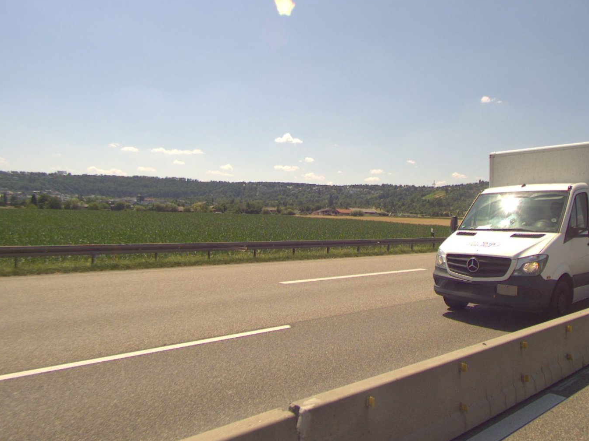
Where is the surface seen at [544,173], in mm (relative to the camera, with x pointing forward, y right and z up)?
(8354, 4959, 893)

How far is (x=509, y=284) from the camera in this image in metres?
6.40

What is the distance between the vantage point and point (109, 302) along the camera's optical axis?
812 cm

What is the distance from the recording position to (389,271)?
1331 cm

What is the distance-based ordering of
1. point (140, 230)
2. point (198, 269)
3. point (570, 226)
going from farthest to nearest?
point (140, 230) > point (198, 269) > point (570, 226)

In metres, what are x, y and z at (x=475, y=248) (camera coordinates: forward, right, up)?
(6.96, 2.96, -0.44)

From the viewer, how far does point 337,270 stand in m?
13.5

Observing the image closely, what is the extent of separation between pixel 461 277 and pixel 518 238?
1.07 metres

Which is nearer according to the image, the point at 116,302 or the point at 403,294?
the point at 116,302

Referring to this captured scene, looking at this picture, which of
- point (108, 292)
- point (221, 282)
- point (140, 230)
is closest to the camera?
point (108, 292)

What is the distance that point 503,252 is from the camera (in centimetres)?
656

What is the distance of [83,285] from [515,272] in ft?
29.6

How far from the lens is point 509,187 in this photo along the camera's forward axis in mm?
7952

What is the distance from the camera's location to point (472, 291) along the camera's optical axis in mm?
6910

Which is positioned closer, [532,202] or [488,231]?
[488,231]

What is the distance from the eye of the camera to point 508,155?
894 centimetres

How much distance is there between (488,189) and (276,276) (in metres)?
6.06

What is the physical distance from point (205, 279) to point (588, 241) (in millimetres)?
8475

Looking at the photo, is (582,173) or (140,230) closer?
(582,173)

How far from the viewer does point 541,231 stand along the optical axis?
661 cm

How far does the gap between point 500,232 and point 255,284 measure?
559cm

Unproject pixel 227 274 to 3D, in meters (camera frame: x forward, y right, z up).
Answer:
(12.47, -1.88, -1.48)

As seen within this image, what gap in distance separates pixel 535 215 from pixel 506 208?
1.79 feet
